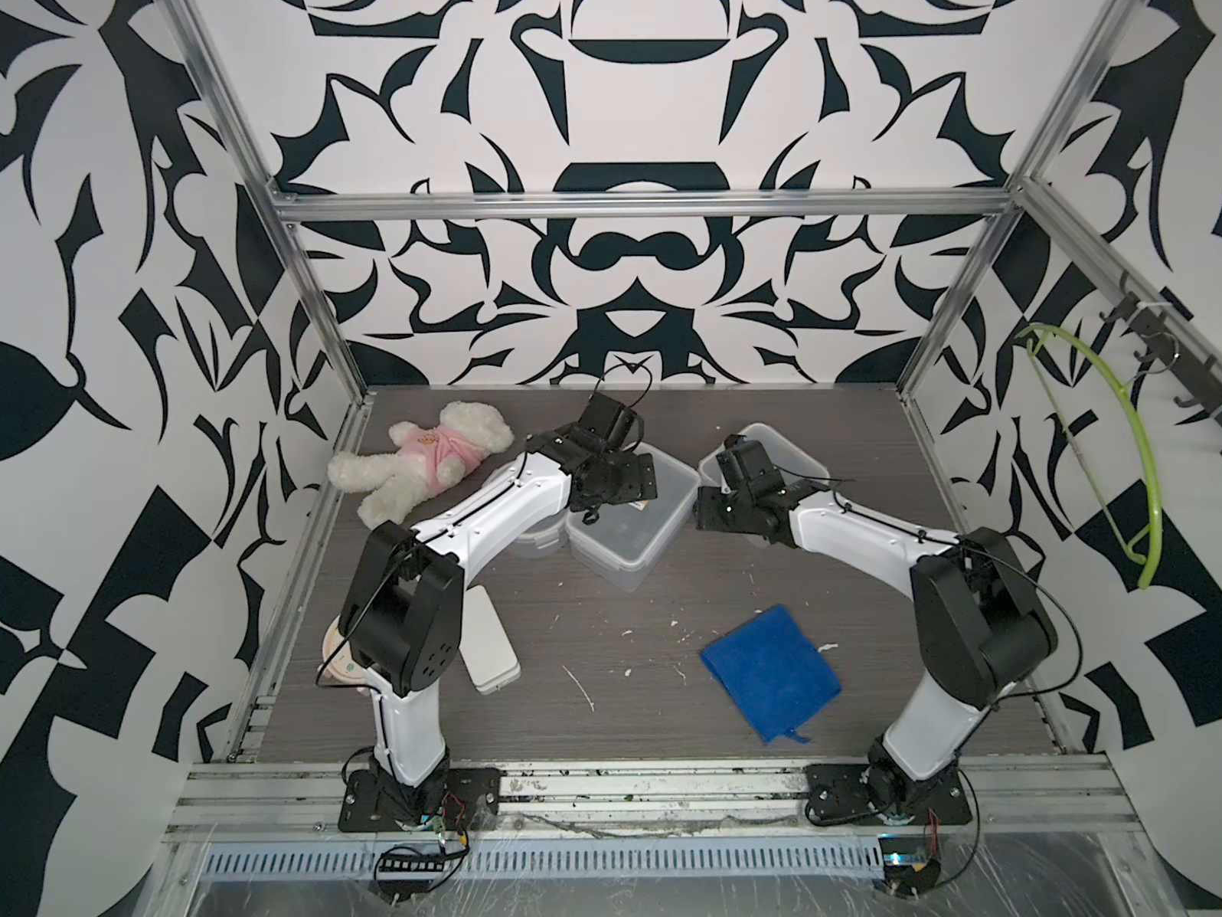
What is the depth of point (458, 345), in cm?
118.0
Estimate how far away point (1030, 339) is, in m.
0.897
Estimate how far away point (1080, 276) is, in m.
0.791
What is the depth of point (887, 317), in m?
1.140
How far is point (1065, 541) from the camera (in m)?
0.851
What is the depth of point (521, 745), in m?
0.800
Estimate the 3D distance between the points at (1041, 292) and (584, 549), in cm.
81.5
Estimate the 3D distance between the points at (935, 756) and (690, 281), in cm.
81.4
